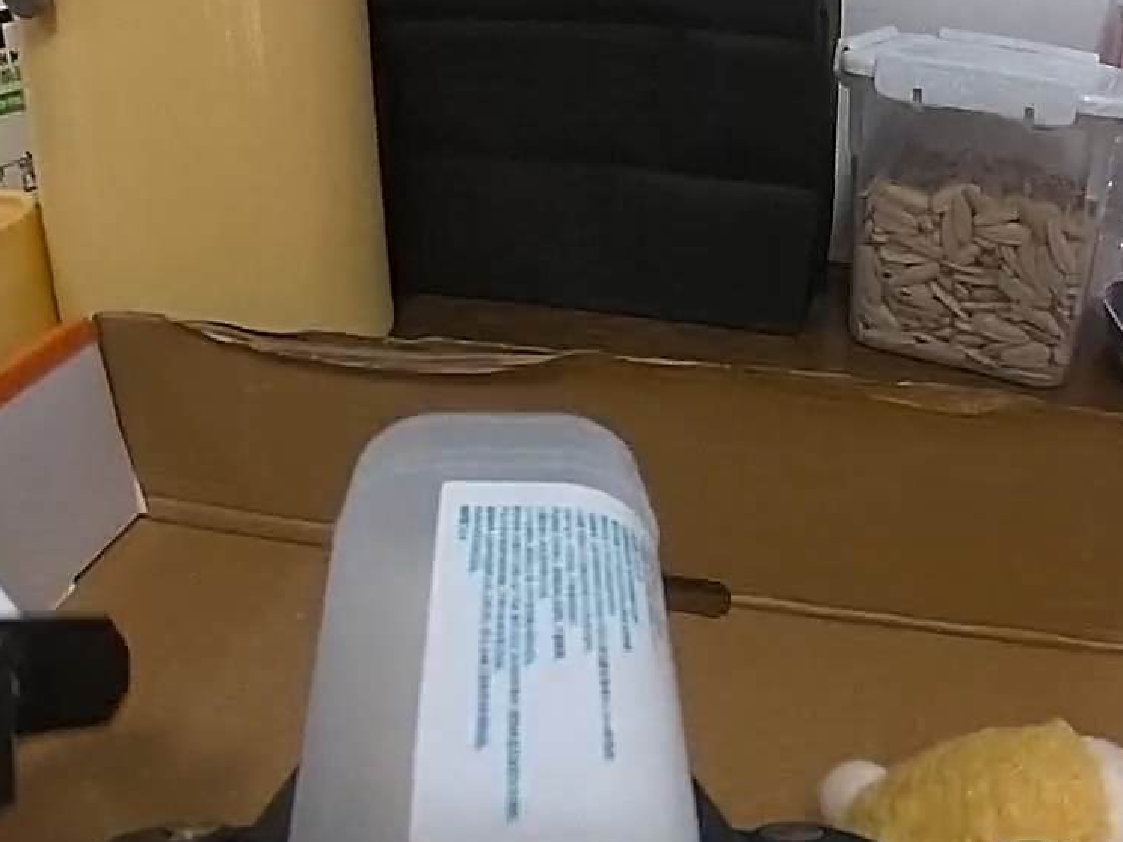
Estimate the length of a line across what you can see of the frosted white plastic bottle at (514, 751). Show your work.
Actual size: about 3.5 cm
Endpoints: (304, 751), (684, 751)
Size in pixels = 684 - 304 = 380 px
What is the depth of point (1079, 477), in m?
0.254
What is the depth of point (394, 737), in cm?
9.8
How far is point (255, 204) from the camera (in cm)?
39.8
